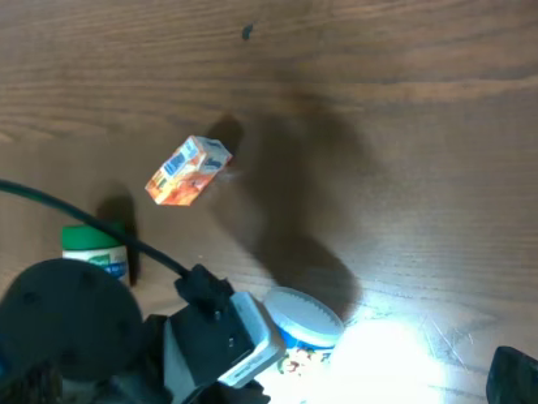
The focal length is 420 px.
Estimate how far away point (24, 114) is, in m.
0.53
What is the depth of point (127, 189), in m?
0.48
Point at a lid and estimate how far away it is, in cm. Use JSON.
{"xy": [304, 317], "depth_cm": 36.6}
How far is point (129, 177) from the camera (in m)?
0.48
